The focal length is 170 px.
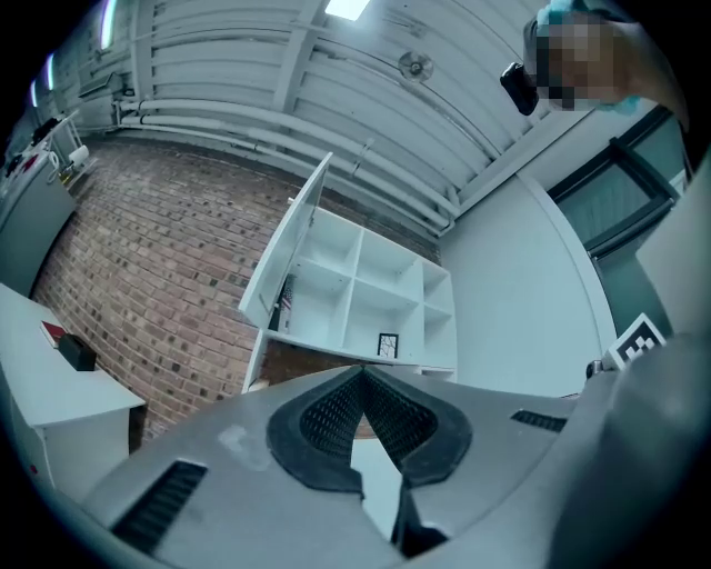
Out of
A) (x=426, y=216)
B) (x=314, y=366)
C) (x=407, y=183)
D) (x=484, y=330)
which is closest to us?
(x=314, y=366)

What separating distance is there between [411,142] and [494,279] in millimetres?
1341

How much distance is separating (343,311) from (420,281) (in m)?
0.502

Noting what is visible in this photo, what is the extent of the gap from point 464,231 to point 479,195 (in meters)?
0.383

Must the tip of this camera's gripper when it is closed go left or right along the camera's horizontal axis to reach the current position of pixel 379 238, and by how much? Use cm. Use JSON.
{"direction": "right", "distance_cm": 11.6}

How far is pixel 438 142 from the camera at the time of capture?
1129 mm

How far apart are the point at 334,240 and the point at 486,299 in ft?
3.879

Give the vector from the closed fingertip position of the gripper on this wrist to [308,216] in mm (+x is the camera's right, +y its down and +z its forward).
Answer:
(-202, -322, 514)

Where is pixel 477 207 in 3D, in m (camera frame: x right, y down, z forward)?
(1.185, -0.759, 1.368)

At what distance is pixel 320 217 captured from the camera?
83.3 centimetres

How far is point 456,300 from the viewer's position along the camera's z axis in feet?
4.446

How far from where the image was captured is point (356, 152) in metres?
1.016

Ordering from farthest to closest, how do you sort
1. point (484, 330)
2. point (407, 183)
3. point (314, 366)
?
point (407, 183)
point (484, 330)
point (314, 366)

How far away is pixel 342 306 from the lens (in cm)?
72.6

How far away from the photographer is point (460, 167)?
4.155 feet

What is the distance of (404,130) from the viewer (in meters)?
1.098

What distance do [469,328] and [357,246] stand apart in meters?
1.077

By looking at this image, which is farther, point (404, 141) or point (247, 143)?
point (404, 141)

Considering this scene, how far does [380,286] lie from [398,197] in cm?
91.0

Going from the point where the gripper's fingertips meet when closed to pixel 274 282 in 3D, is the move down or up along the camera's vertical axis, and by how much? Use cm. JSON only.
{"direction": "up", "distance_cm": 5.6}

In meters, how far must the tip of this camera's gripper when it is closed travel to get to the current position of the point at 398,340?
0.861

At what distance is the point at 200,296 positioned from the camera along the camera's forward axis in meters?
0.658

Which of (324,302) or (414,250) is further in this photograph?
(414,250)

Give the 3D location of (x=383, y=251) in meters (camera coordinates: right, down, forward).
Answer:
(0.163, -0.197, 1.008)

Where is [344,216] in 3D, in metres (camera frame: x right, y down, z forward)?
(-0.099, -0.545, 1.290)

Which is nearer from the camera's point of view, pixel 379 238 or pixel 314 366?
pixel 314 366

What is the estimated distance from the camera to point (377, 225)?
55.92 inches
